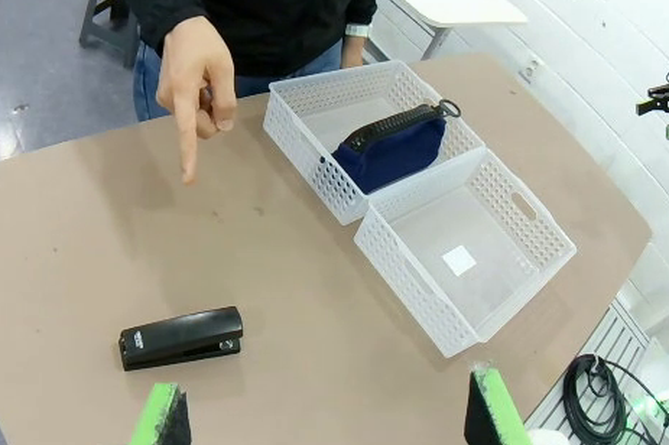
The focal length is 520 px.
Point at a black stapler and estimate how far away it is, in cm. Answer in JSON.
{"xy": [204, 334], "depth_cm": 47.0}
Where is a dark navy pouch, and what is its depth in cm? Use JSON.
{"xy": [400, 145], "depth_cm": 71.5}
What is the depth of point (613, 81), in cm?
166.8
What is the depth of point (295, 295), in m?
0.59
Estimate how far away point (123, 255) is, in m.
0.54
